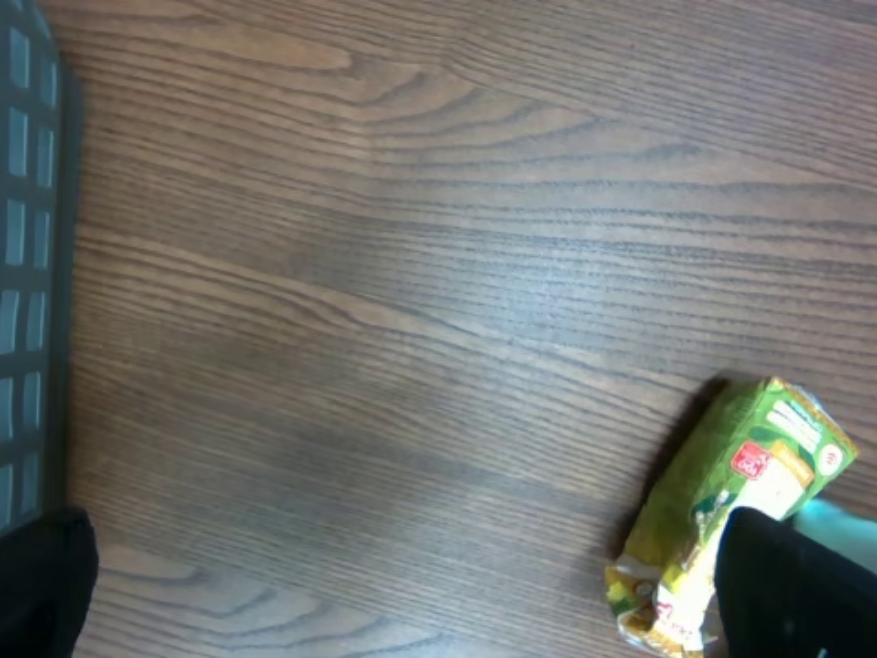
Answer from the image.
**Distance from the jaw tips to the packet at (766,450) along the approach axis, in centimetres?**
14.4 centimetres

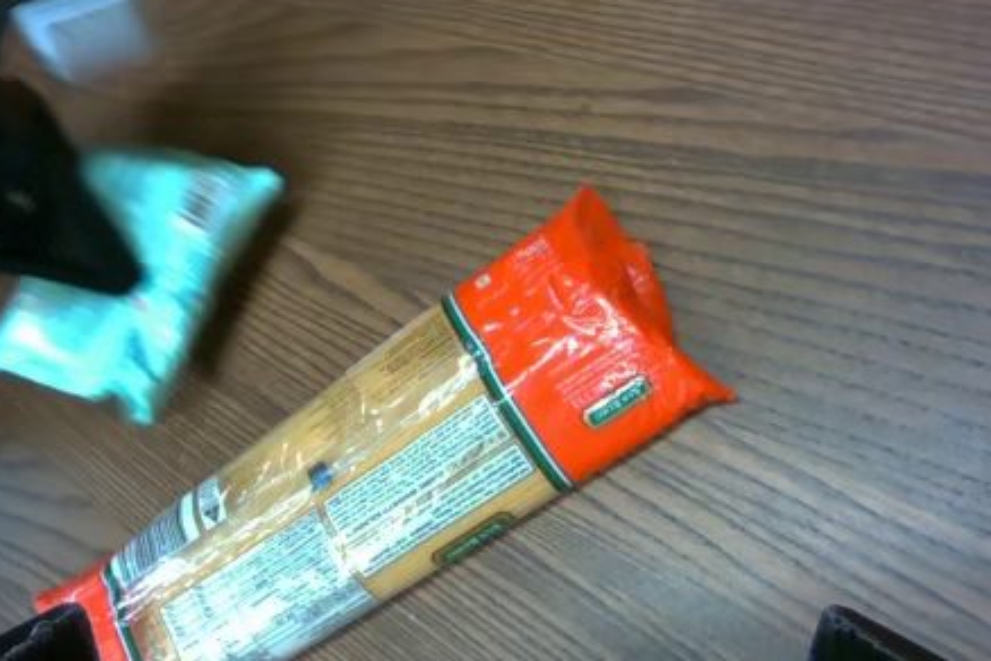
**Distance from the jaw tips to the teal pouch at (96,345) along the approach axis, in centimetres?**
22.0 centimetres

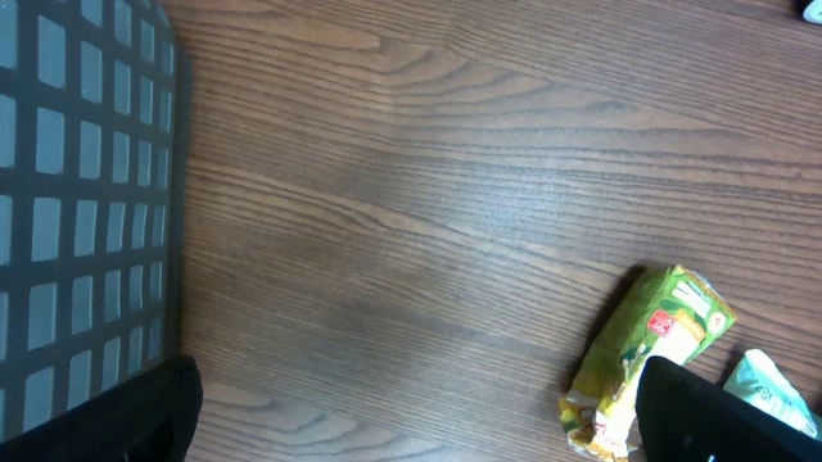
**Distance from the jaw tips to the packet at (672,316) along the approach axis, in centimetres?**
14.4 centimetres

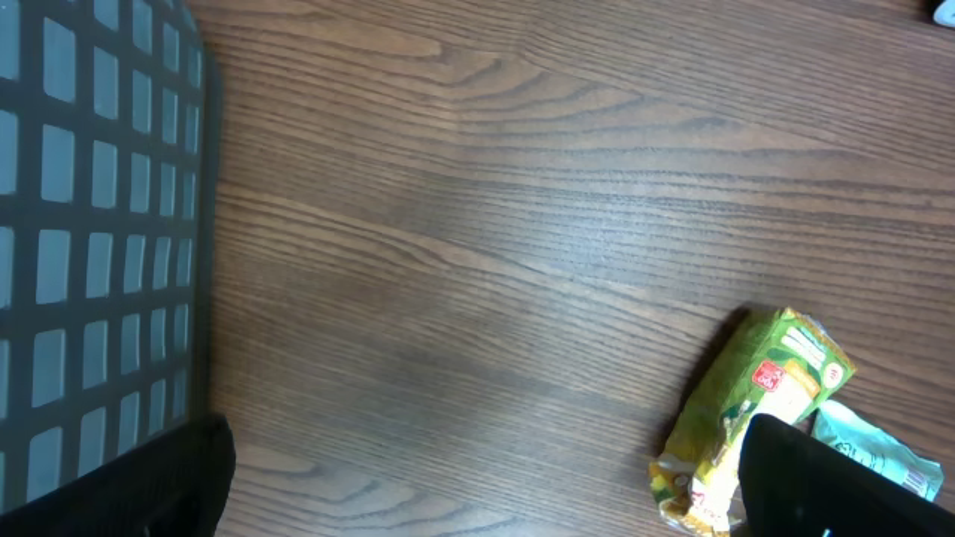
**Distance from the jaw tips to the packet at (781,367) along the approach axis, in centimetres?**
14.4 centimetres

